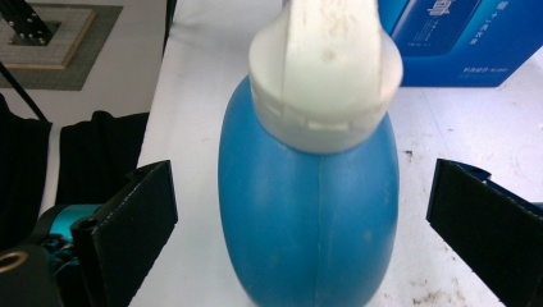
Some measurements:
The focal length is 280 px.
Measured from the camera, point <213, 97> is 29.9 centimeters away.
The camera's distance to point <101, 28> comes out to 137.6 centimeters.
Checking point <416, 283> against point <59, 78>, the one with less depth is point <416, 283>.
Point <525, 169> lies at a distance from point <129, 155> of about 43.7 centimeters.
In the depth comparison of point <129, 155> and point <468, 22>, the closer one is point <468, 22>.
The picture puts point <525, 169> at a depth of 26.1 centimeters.
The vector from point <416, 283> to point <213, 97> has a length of 25.0 centimeters.
